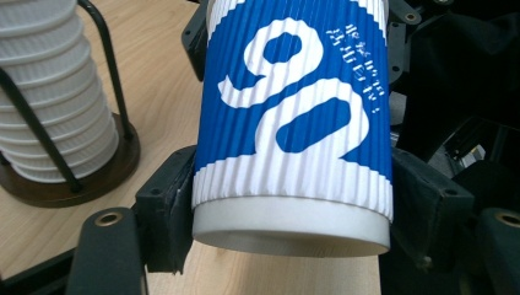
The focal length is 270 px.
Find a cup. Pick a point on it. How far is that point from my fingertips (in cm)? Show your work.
Where the fingertips would meet: at (283, 165), depth: about 11.4 cm
Cup: at (293, 180), depth: about 5.7 cm
Ahead = object depth - fingertip depth = 5.7 - 11.4 = -5.7 cm
Right of the fingertips: about -0.2 cm
Down from the fingertips: about -0.1 cm
Straight-line distance = sqrt(ahead^2 + right^2 + down^2) = sqrt((-5.7)^2 + (-0.2)^2 + (-0.1)^2) = 5.7 cm
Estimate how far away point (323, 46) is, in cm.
6.4
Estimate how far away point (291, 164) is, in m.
0.058
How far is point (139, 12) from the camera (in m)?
0.452
